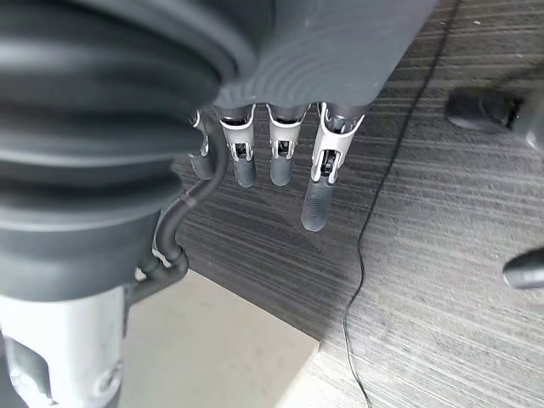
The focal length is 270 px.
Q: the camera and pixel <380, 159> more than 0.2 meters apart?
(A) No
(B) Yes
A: (B)
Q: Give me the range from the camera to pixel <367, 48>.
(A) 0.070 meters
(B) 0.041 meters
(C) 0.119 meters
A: (A)
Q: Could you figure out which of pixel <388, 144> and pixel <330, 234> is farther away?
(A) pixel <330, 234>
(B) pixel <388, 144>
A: (A)
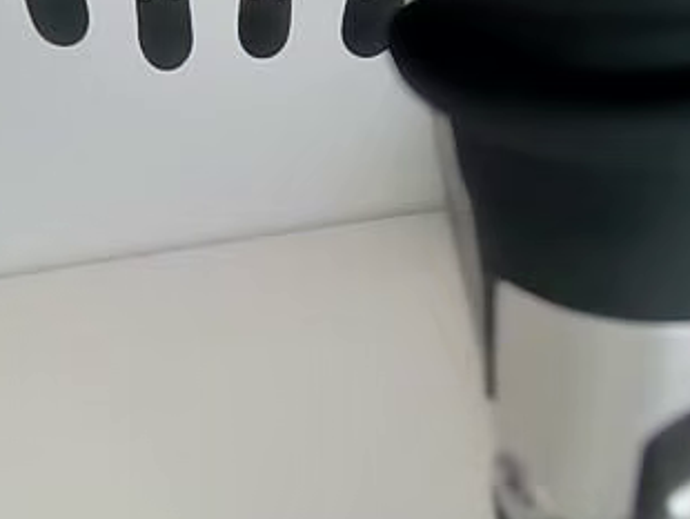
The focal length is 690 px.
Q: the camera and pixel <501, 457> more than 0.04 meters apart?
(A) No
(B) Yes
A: (B)
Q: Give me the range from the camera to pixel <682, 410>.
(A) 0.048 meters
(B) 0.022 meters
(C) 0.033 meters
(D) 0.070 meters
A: (D)
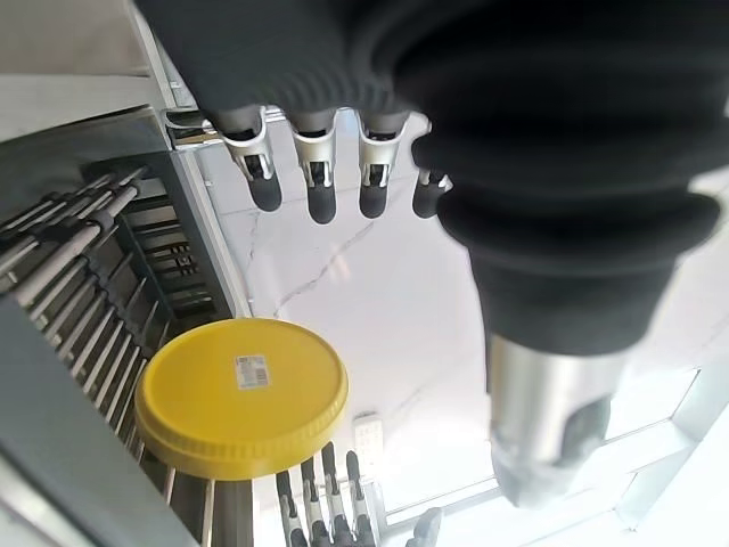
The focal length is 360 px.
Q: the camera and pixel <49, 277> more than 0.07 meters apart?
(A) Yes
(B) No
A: (A)
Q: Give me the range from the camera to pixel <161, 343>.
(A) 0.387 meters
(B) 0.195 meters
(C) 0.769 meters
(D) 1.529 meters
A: (A)
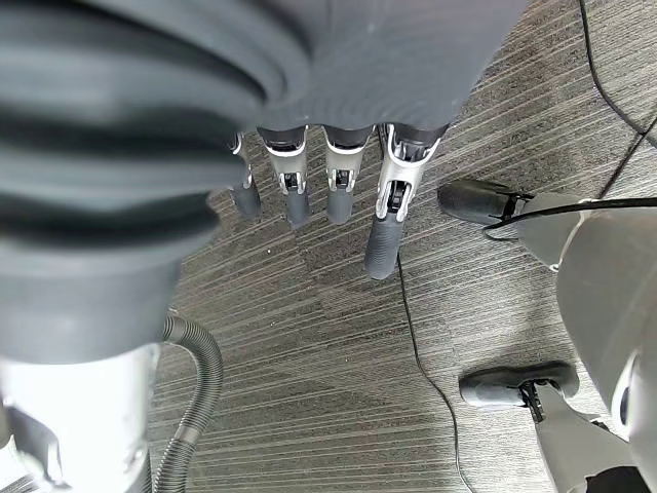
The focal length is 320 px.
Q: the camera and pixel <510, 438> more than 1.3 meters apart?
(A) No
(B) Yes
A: (A)
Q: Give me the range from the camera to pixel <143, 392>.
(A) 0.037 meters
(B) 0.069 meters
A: (B)
